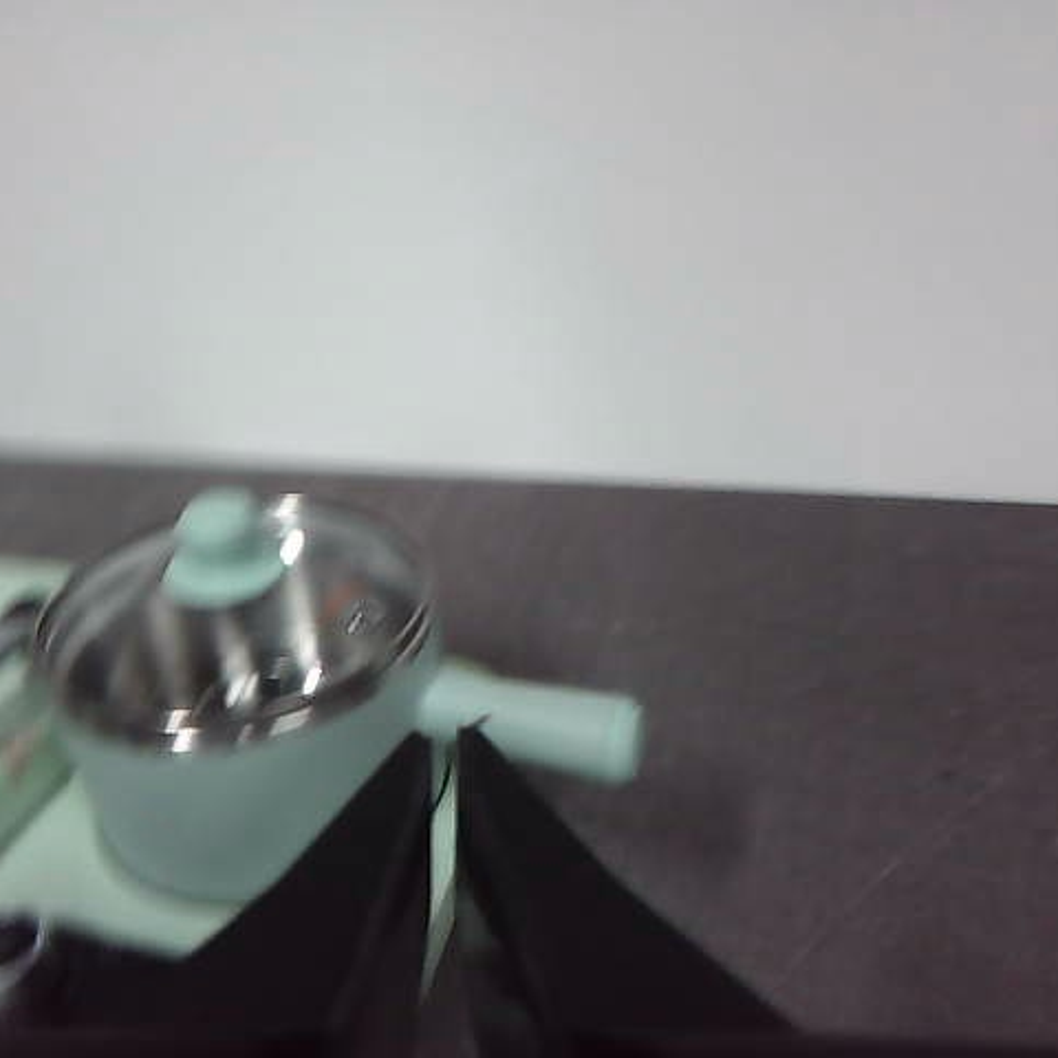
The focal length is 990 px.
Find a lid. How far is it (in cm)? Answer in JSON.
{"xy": [247, 622], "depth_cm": 40.8}
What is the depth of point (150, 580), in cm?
44.0
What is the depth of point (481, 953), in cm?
10.1
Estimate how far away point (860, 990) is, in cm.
38.7
